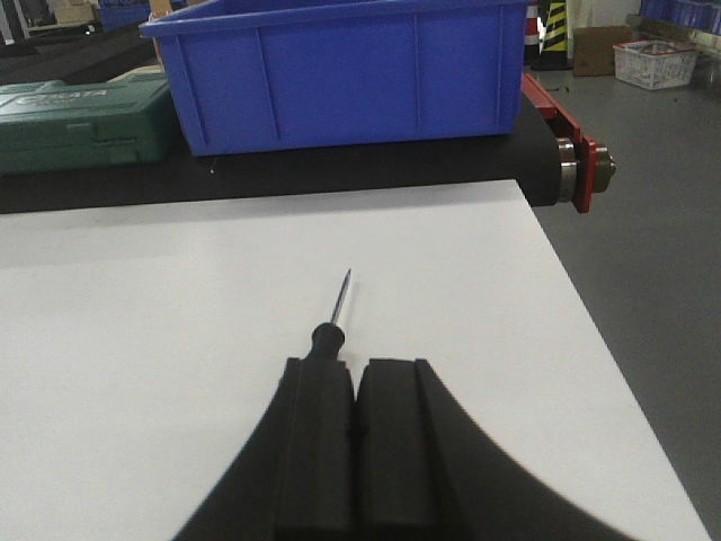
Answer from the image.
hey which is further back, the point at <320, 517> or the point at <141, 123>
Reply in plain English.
The point at <141, 123>.

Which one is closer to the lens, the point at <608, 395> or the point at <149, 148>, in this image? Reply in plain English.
Going with the point at <608, 395>.

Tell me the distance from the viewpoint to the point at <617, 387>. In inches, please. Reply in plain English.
Close to 14.8 inches.

